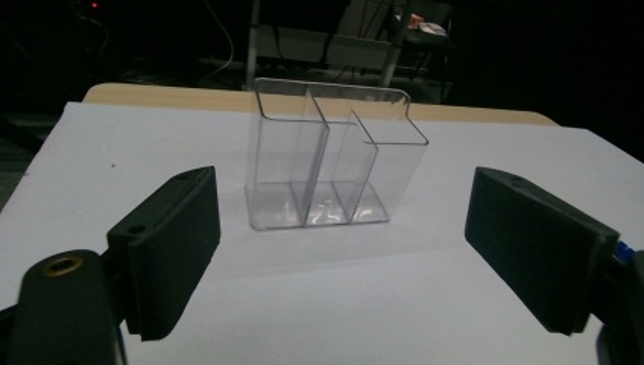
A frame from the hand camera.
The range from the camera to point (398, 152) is 248 mm.
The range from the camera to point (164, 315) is 71 mm.
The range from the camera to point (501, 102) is 1243 mm.
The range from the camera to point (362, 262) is 258 mm.
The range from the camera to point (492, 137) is 484 mm.
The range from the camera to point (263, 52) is 1587 mm.
